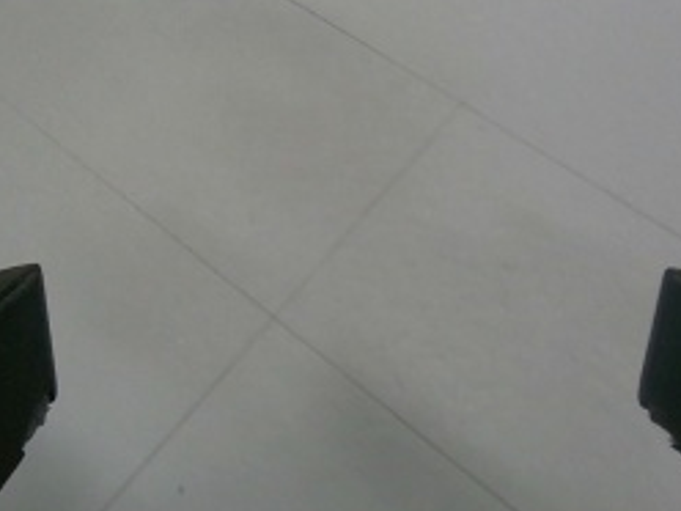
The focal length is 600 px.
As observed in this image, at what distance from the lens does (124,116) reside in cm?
18.6

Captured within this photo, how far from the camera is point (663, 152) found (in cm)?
19.2

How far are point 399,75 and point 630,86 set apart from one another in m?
0.07

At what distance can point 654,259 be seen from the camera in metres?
0.18

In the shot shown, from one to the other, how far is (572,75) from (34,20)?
0.605ft

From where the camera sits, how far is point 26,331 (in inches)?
3.23

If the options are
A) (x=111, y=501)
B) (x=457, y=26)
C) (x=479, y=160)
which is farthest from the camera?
(x=457, y=26)

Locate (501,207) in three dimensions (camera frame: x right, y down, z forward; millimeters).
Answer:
(47, -14, 182)

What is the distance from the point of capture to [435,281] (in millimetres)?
171

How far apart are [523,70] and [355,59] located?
2.18 inches

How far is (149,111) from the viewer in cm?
18.8

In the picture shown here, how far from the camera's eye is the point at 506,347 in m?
0.17

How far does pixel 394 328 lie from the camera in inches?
6.49

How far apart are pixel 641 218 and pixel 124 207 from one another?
0.15 m

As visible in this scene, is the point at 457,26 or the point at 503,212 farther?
the point at 457,26

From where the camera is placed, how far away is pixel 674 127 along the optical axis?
0.644 ft

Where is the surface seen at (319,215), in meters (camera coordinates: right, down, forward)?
(-0.006, -0.012, 0.177)

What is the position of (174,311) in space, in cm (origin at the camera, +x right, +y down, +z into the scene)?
(-4.6, 1.6, 16.2)

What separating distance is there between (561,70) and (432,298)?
9.4 cm

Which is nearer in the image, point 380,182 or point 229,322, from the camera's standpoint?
point 229,322

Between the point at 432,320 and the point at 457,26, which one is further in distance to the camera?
the point at 457,26

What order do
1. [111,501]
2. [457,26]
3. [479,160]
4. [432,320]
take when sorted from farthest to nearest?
[457,26]
[479,160]
[432,320]
[111,501]

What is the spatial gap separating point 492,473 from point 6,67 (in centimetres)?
19.5
